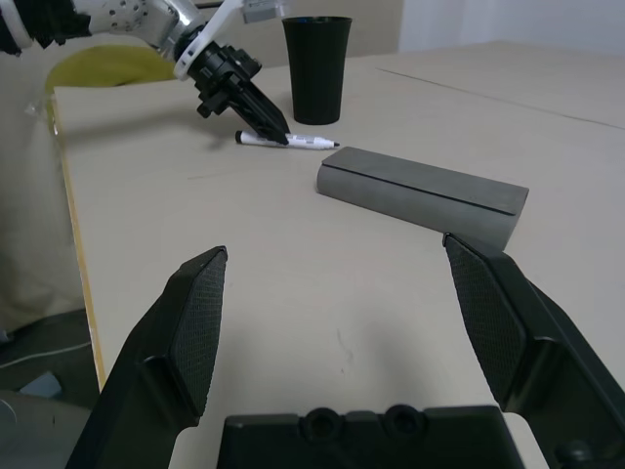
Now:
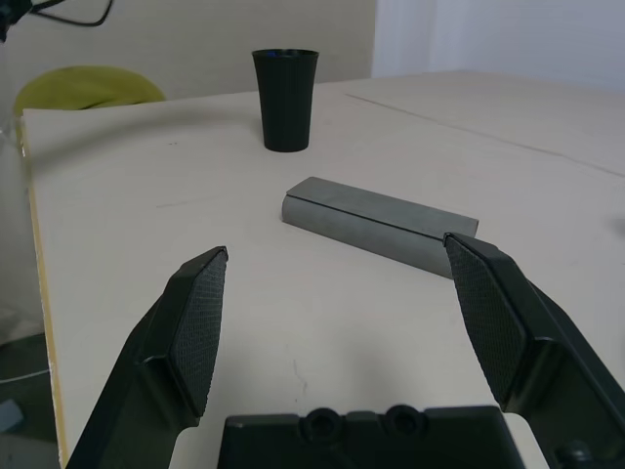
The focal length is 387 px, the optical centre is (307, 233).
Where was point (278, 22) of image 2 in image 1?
out of view
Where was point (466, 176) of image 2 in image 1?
[509, 148]
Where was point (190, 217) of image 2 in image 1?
[223, 188]
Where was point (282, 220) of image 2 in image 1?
[317, 191]
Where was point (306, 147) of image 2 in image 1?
[337, 119]
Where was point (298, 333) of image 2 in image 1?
[339, 304]
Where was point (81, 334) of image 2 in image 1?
[119, 301]
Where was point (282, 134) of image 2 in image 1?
[313, 105]
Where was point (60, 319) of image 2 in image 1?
[97, 287]
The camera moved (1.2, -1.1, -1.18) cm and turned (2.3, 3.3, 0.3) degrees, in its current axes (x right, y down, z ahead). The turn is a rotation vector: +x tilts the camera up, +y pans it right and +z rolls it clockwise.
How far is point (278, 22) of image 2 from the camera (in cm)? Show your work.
In image 1: out of view, so can't triangulate
Estimated depth ≈ 117.2 cm
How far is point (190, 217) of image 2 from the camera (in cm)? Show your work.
In image 1: (223, 188)
Lens distortion: small
Without the rotation = (223, 188) rotated by (-2.3, -3.3, -0.3) degrees = (200, 204)
Shift in y = 204 - 217 = -13 px
Pixels from centre = 204 - 233 = -29 px
Depth = (focal length · move down - pixels from centre · move ahead) / shift = (387 · (-1.1) - (-29) · (-1.18)) / (-13) = (-425.7 - 34.22) / (-13) = -459.92 / (-13) = 35.4 cm
